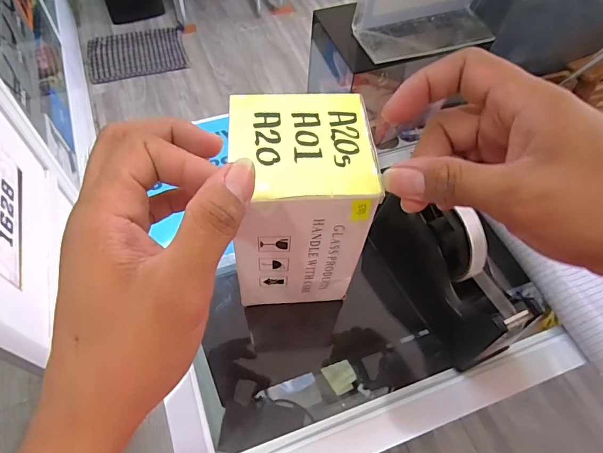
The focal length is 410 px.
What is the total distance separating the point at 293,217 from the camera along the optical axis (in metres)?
0.27

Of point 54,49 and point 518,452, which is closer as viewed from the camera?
point 518,452

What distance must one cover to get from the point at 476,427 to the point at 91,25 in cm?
254.7

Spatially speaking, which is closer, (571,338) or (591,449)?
(571,338)

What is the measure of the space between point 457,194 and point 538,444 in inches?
58.13

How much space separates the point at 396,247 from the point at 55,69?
5.347 ft

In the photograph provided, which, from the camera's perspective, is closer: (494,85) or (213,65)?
(494,85)

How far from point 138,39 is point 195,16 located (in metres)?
0.32

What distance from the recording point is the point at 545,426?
4.402 ft

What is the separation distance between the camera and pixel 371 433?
350mm

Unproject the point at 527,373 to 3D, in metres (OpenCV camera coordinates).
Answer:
(0.199, 0.130, 0.372)

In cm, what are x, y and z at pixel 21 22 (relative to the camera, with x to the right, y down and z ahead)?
(-82.8, -60.2, 120.3)

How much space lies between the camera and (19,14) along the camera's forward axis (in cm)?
120.7

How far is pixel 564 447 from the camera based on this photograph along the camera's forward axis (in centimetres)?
130.2

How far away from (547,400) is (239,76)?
6.014 feet

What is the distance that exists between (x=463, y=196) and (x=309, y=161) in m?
0.10

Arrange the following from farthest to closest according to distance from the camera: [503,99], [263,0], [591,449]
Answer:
1. [263,0]
2. [591,449]
3. [503,99]

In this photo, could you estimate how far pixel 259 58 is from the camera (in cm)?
206.0

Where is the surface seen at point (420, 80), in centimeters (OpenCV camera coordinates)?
(6.2, -7.6, 21.6)

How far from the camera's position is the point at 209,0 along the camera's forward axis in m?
2.25

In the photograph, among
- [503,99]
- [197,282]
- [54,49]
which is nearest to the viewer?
[197,282]

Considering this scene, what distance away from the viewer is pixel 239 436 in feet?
1.75

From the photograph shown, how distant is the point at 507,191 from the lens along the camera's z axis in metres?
0.18
